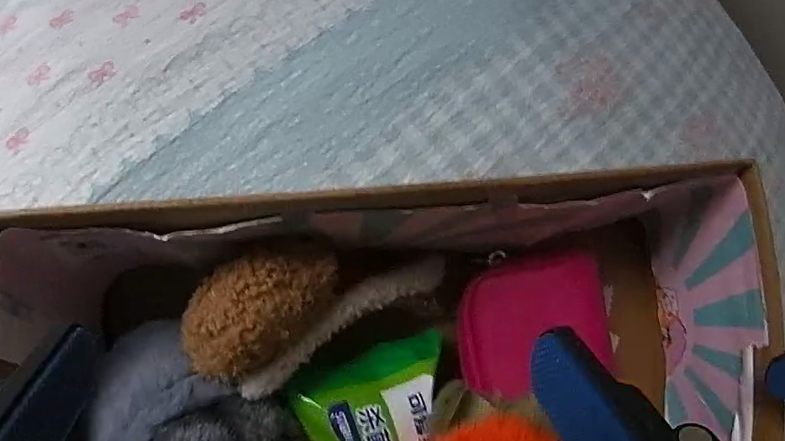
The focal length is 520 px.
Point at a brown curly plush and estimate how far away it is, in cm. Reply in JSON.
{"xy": [260, 309], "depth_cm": 16.9}
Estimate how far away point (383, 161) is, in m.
0.26
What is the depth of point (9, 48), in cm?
26.4
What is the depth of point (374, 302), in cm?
20.3
